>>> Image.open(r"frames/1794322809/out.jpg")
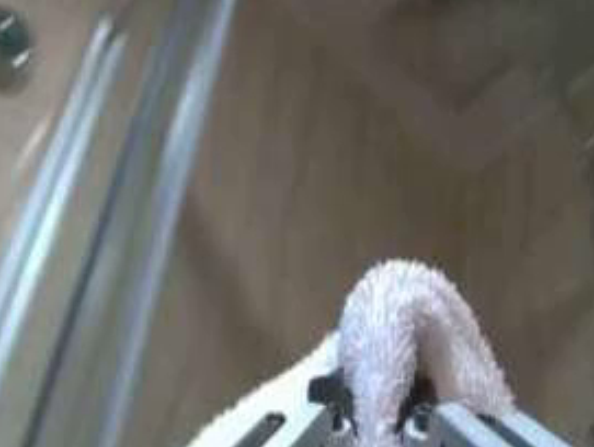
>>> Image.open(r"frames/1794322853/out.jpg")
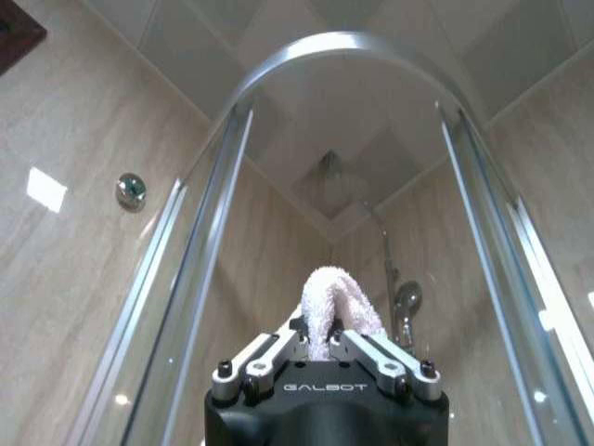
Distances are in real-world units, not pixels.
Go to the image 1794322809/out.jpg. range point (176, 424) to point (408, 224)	0.66 m.
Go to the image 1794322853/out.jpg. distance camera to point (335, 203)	1.28 m.
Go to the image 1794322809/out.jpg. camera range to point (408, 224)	1.53 m.
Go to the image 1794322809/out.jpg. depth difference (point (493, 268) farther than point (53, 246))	0.53 m.
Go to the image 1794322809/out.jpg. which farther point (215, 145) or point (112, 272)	Point (215, 145).
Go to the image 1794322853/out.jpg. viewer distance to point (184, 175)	1.12 m.
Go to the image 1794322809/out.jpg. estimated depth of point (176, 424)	1.05 m.
